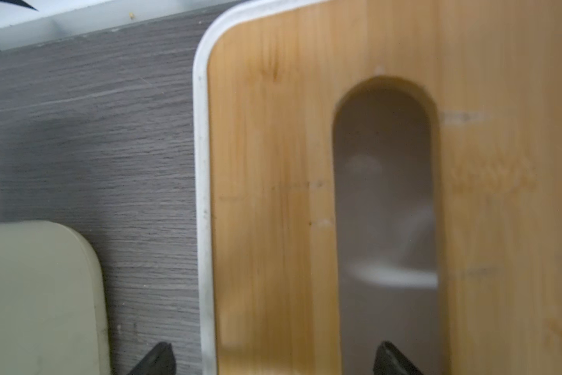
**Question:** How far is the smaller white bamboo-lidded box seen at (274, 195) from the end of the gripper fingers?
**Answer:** 55mm

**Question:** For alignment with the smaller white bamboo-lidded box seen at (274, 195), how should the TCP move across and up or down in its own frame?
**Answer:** 2mm to the left / 53mm up

